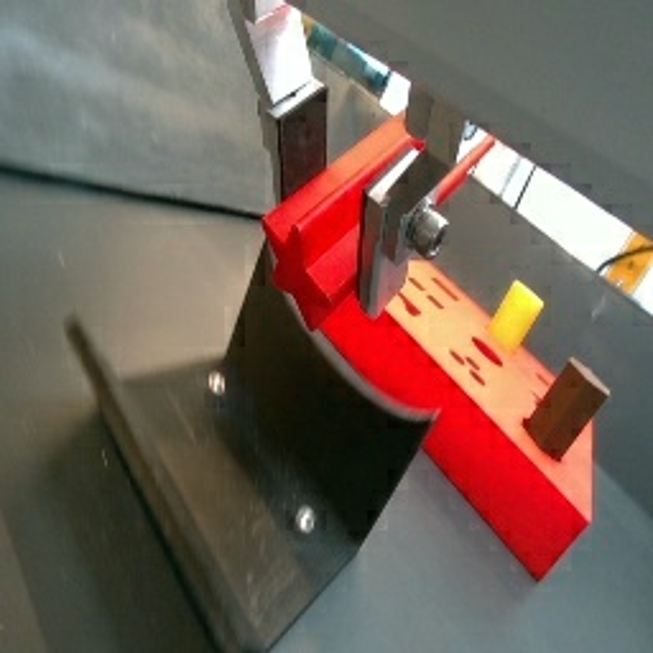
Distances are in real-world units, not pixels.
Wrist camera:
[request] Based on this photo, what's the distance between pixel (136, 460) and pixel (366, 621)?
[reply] 4.7 inches
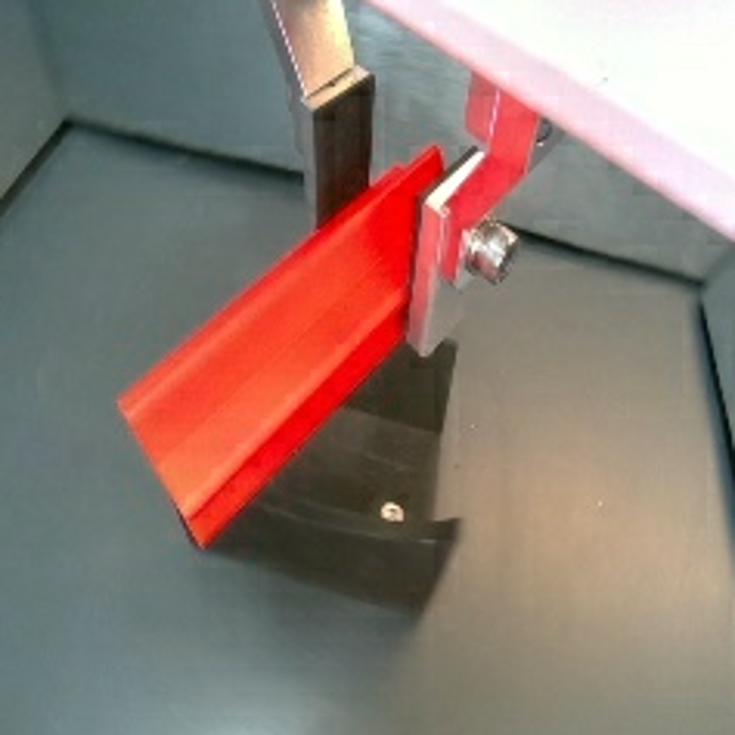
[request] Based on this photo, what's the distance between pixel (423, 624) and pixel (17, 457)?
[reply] 8.9 inches
